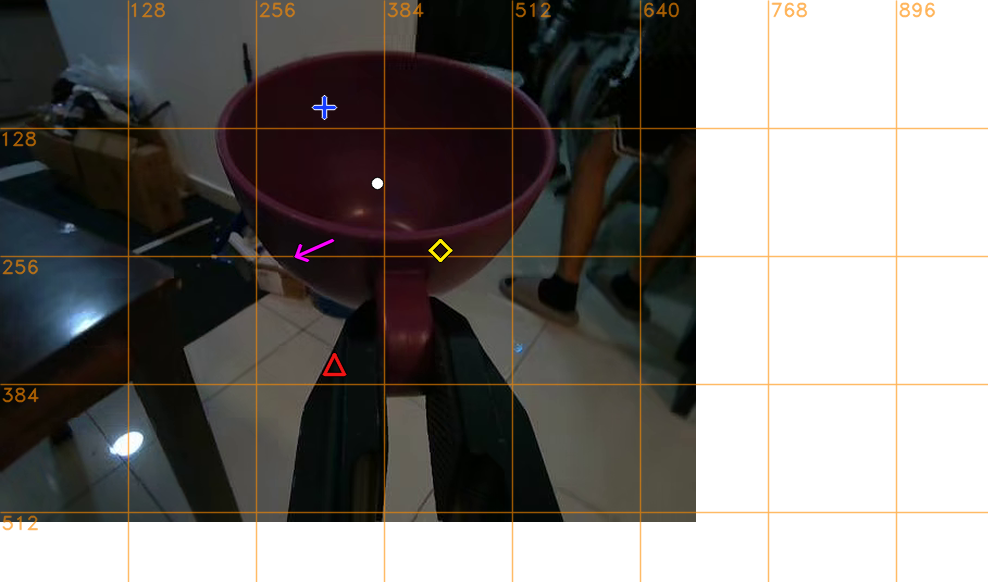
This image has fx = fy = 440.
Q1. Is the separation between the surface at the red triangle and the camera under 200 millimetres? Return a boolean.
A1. True

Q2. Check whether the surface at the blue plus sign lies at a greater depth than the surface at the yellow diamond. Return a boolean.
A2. True

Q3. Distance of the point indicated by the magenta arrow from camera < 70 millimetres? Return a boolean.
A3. False

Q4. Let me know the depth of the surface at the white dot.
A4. 175 millimetres.

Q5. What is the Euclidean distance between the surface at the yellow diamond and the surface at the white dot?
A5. 84 millimetres.

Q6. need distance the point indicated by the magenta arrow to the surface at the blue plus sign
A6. 75 millimetres.

